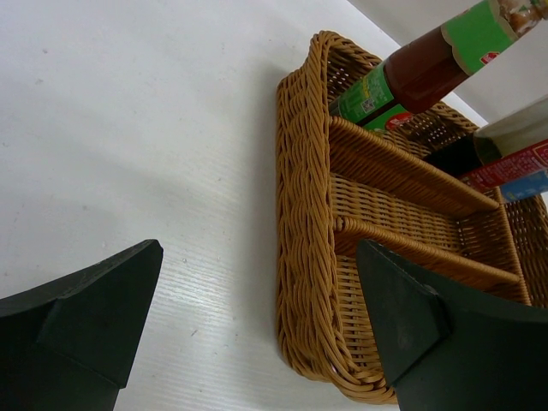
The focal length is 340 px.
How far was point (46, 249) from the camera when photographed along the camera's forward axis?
0.181 m

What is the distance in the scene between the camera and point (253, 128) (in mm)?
293

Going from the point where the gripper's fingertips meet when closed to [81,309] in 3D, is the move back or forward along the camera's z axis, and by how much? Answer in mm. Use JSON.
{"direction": "back", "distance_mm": 61}

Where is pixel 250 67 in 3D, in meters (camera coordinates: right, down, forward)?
(-0.016, -0.136, 0.317)

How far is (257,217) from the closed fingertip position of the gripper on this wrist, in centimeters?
11.3

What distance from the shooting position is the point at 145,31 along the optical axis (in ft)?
0.871

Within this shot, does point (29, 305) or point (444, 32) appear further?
point (444, 32)

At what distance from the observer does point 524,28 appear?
20.7cm

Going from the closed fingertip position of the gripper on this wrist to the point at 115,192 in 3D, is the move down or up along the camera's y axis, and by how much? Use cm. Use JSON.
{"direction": "up", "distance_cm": 2.8}

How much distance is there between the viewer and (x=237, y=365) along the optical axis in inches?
8.47

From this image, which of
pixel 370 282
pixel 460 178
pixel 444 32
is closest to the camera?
pixel 370 282

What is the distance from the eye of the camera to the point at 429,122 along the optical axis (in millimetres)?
390

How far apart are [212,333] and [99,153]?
13.7 centimetres

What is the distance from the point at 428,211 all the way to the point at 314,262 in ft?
0.773

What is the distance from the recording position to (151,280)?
5.53 inches

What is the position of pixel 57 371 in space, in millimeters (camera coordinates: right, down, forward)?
(-50, 38, 79)

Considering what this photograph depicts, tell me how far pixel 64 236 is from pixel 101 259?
0.023 m

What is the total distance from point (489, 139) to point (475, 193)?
57 mm

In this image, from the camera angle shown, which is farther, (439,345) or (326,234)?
(326,234)

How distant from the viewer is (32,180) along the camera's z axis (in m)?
0.189

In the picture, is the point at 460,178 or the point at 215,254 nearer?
the point at 215,254

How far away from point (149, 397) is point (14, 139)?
16.5 centimetres

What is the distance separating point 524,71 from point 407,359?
66.9 centimetres

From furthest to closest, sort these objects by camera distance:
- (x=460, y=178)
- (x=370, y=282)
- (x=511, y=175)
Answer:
(x=460, y=178) → (x=511, y=175) → (x=370, y=282)

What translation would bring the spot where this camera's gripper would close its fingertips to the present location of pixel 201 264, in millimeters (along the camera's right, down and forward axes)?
(-40, 20, 76)

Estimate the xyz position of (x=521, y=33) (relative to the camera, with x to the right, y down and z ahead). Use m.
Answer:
(0.160, -0.111, 0.209)

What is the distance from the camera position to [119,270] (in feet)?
0.361
